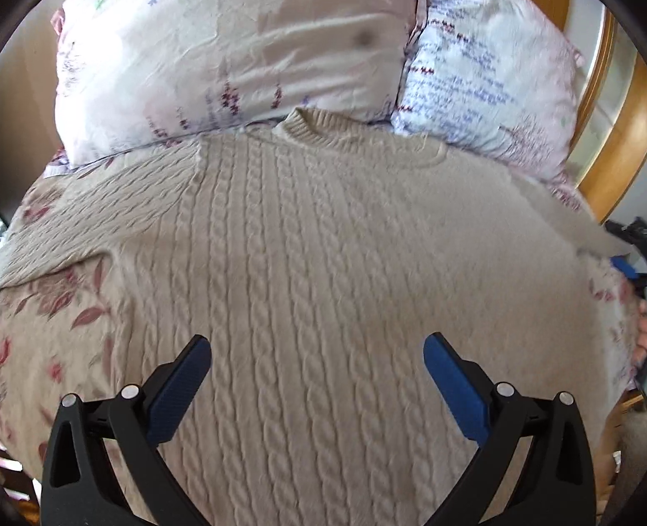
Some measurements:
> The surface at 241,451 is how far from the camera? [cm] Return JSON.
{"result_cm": 10.4}
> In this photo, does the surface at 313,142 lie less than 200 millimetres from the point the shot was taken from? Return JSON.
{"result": false}
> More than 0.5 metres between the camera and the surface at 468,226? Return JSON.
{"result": false}
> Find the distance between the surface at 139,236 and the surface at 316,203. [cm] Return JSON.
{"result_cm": 15.5}
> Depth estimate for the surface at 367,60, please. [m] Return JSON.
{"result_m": 0.244}
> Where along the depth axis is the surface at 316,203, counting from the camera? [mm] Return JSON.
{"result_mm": 214}
